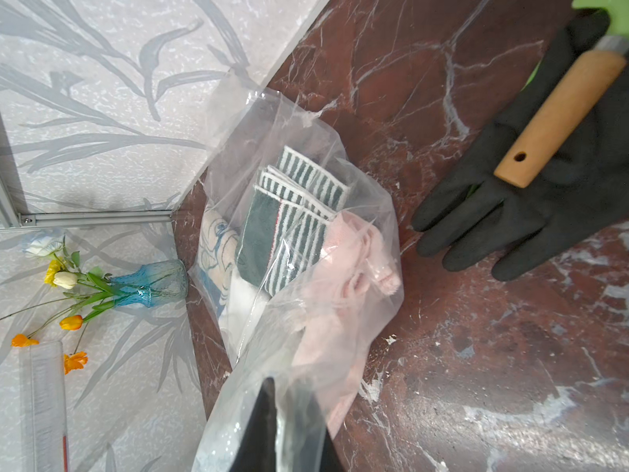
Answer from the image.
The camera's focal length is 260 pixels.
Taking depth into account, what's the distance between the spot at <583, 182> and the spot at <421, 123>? 12.9cm
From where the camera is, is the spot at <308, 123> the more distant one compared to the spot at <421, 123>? yep
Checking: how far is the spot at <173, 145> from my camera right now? 56.8cm
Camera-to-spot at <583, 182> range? 19.9cm
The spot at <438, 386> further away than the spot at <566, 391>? yep
